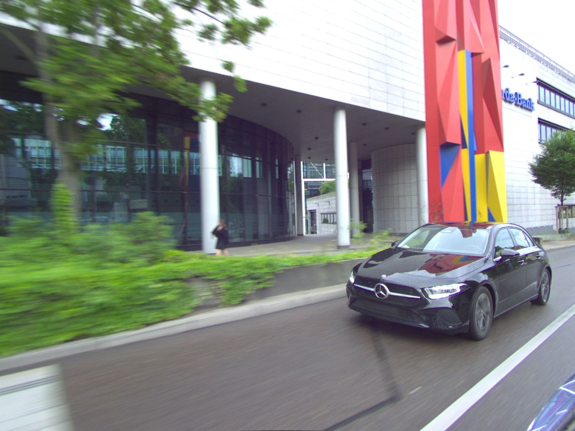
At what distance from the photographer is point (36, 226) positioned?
7186 millimetres

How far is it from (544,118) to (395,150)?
54.6 ft

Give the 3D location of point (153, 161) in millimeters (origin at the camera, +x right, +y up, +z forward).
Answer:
(-5976, 2334, 15941)

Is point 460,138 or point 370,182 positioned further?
point 370,182

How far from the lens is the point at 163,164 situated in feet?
53.5

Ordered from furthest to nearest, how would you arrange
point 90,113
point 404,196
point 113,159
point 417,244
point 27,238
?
point 404,196 > point 113,159 > point 27,238 > point 90,113 > point 417,244

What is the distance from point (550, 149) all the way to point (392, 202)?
11.3 metres

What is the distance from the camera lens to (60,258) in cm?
638

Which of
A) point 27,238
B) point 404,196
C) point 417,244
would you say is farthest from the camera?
point 404,196

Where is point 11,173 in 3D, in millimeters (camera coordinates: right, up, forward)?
(-9998, 1457, 12850)

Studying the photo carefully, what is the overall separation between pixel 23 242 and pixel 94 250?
6.17 ft

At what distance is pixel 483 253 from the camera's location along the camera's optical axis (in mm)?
4890

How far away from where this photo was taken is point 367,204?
3766 centimetres

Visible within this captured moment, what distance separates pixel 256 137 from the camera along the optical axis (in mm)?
21204

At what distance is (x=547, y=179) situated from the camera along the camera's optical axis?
25301 mm

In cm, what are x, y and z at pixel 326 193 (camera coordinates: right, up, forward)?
(523, 277, 4745)

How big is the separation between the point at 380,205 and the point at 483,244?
85.4ft

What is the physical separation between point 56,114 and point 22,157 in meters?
7.97

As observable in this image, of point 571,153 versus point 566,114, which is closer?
point 571,153

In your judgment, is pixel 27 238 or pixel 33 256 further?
pixel 27 238

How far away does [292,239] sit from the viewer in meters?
25.9

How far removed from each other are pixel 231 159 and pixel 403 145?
644 inches

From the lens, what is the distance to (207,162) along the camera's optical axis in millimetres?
13970
